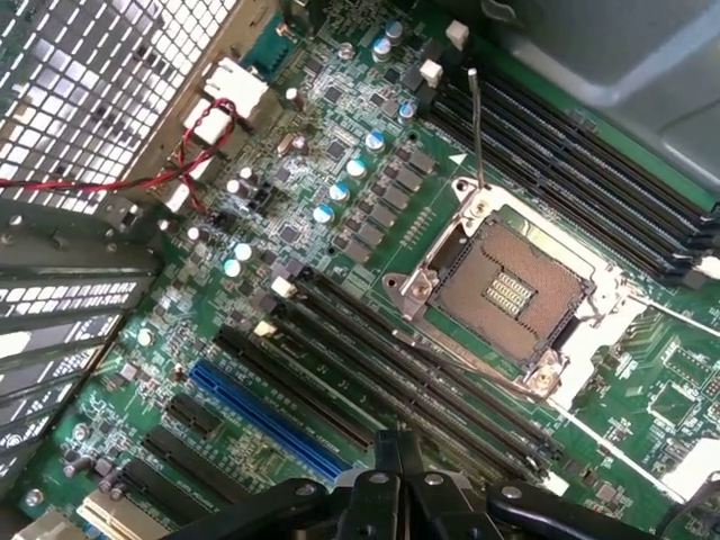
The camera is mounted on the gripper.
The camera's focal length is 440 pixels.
**Question:** Work out how far pixel <239, 332> is from the camera's viewpoint.
**Answer:** 217 millimetres.

**Question:** Report the depth value at the motherboard at <339, 226>.
**Answer:** 214 millimetres.

**Question:** How far from the motherboard at <339, 226> is pixel <239, 332>?
**Answer:** 71 millimetres.

**Question:** How far do you reckon pixel <590, 411> is from pixel <667, 449>?
**Answer:** 40 millimetres.

**Question:** Tell me how far into the scene pixel <186, 287> sits, measured from the camera.
**Answer:** 219 millimetres.

